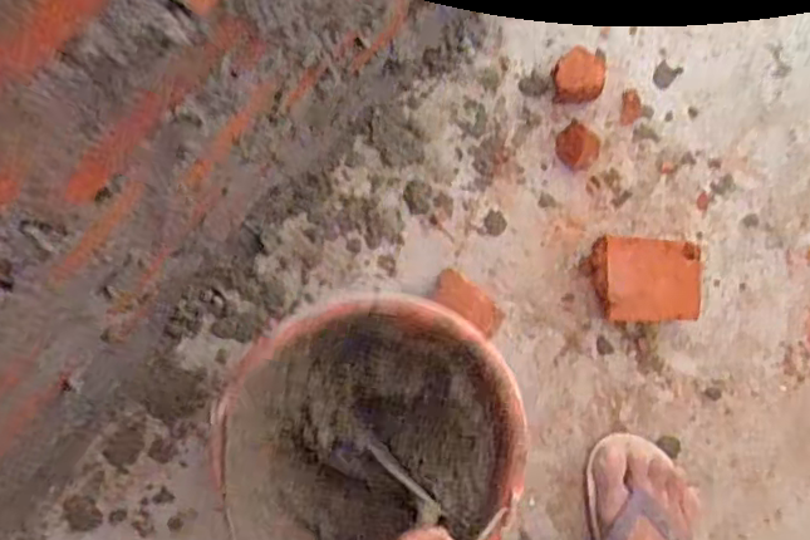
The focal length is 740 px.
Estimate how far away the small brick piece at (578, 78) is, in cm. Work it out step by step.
Endpoints: (578, 45), (578, 103)
True size: about 5.6 cm
Size in pixels = 103 - 45 = 58 px
Distance = focal length * true size / size in pixels = 740 * 5.6 / 58 = 71.4 cm
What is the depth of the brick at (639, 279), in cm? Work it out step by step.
Endpoints: (592, 277), (701, 277)
True size: about 10.7 cm
Size in pixels = 701 - 592 = 109 px
Distance = focal length * true size / size in pixels = 740 * 10.7 / 109 = 72.6 cm
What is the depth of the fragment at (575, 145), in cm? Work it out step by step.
Endpoints: (561, 130), (593, 162)
True size: about 4.4 cm
Size in pixels = sqrt((593 - 561)^2 + (162 - 130)^2) = 45 px
Distance = focal length * true size / size in pixels = 740 * 4.4 / 45 = 72.4 cm
